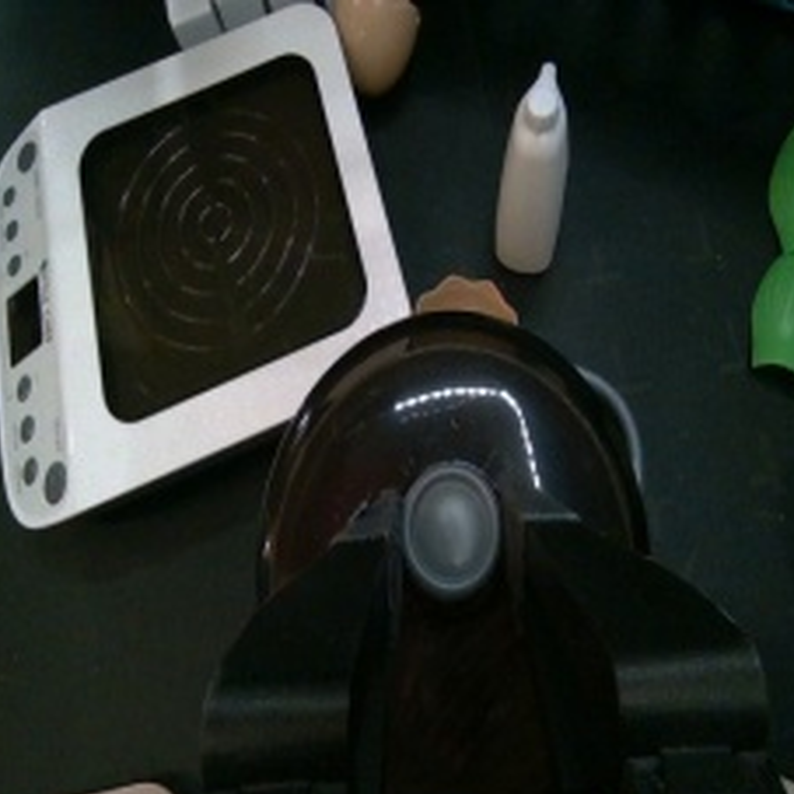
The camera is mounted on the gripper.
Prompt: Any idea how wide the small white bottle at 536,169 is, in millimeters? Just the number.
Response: 23

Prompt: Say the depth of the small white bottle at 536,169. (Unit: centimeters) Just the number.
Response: 20.5

